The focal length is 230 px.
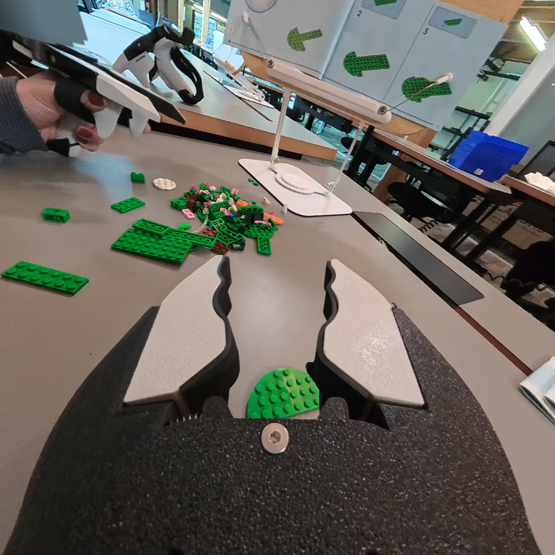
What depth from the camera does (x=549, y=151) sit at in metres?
1.689

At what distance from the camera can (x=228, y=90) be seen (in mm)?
936

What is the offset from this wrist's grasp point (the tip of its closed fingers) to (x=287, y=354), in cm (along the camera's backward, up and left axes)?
(-4.8, -7.3, -0.8)

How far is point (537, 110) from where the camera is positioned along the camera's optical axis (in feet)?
8.458

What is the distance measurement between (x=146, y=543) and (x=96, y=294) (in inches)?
7.33

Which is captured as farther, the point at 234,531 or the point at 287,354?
the point at 287,354

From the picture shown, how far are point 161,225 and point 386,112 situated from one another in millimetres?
348

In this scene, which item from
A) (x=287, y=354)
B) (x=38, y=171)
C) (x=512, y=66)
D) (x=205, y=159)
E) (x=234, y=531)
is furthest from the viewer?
(x=512, y=66)

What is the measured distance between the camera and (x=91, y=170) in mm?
299

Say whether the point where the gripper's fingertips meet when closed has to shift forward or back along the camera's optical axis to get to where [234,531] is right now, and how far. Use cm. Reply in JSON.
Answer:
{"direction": "back", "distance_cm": 10.5}

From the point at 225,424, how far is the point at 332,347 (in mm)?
38

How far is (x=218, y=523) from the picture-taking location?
0.039 meters

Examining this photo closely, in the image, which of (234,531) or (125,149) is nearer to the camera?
(234,531)

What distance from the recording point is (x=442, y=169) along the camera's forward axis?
1.398m

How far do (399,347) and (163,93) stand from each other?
27.58 inches

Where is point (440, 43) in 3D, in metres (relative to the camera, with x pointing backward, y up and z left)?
(-0.313, 0.315, -0.219)

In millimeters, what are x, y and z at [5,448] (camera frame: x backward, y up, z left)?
(-109, -80, 127)

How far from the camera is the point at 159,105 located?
293mm

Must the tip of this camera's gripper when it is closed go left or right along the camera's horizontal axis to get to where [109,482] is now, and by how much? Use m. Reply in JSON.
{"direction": "left", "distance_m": 0.031}

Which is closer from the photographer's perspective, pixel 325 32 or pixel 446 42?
pixel 446 42

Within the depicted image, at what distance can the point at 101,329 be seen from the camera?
16.1 cm

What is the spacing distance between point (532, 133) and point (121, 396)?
13.903 feet

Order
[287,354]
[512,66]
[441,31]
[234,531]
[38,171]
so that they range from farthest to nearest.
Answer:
[512,66]
[441,31]
[38,171]
[287,354]
[234,531]

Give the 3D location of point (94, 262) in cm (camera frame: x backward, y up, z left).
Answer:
(-19.9, 1.3, 15.7)

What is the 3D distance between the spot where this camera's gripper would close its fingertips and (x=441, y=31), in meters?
0.419

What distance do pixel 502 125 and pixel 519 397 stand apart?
13.130ft

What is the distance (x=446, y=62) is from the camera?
31.7cm
